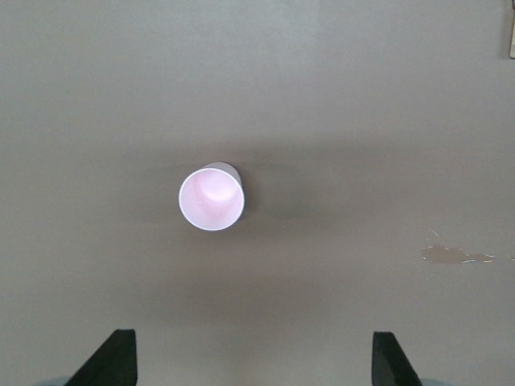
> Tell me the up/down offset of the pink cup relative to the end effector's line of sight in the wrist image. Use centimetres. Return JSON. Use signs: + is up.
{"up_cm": 1.7}
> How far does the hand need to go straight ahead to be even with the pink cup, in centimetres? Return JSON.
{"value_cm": 38.6}
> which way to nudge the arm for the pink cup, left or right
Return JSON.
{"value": "left"}
